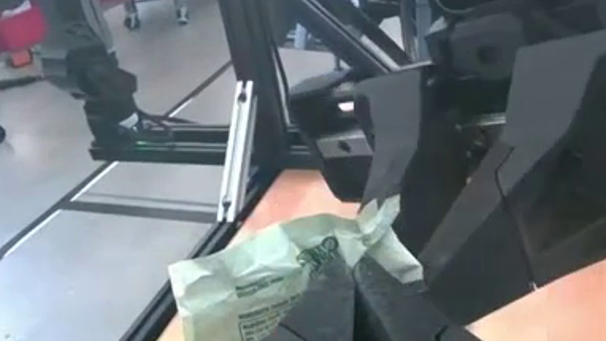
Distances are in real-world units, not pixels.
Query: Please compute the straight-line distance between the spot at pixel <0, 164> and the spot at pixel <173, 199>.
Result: Somewhere around 146.3 cm.
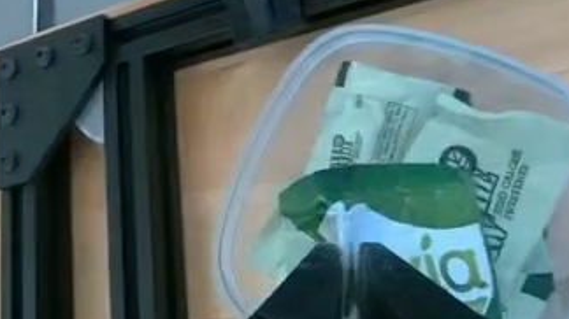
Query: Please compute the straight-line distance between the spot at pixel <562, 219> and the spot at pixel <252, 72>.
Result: Somewhere around 11.8 cm.
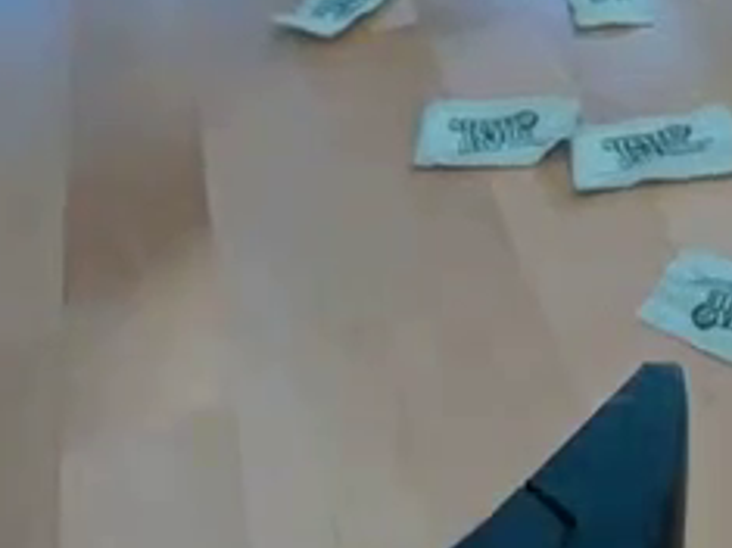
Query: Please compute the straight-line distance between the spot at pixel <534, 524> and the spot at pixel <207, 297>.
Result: Somewhere around 27.6 cm.
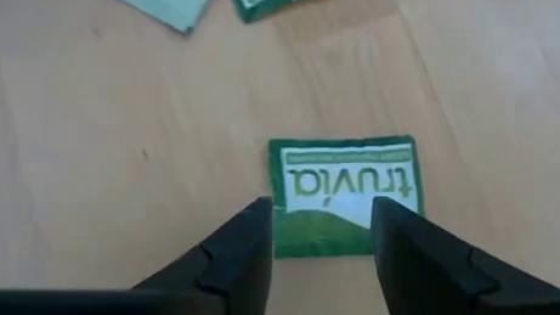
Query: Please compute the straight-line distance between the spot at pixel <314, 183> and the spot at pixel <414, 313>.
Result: Somewhere around 6.1 cm.
